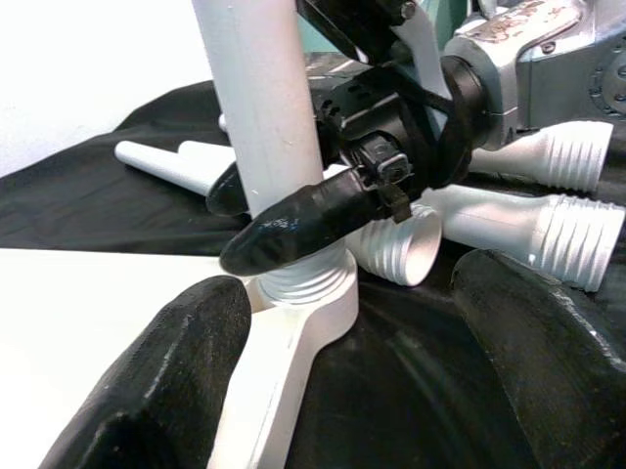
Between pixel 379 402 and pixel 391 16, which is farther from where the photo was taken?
pixel 379 402

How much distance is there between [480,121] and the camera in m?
0.185

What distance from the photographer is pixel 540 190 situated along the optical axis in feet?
1.003

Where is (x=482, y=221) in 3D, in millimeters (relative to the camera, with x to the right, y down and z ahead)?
(101, -7, 240)

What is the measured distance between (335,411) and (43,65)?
24.78 inches

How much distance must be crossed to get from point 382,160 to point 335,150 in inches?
1.26

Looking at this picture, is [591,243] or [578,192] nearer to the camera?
[591,243]

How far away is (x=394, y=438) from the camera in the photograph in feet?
0.576

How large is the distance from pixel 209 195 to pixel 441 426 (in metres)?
0.169

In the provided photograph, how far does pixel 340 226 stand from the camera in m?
0.169

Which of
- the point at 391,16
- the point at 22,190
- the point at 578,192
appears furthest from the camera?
the point at 22,190

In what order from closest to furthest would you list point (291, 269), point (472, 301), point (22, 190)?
point (472, 301)
point (291, 269)
point (22, 190)

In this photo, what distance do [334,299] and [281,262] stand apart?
0.042 meters

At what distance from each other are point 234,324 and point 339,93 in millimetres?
133

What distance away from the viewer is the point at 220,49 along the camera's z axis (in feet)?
0.487

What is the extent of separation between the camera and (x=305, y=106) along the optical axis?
0.533ft

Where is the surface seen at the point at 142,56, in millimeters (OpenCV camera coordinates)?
(-294, -299, 659)

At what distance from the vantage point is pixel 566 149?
27.9 centimetres

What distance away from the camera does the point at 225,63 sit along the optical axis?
0.495ft

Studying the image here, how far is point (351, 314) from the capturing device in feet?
0.726

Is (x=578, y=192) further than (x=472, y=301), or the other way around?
(x=578, y=192)

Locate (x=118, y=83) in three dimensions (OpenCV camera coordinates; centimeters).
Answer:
(-32.3, -24.5, 64.0)
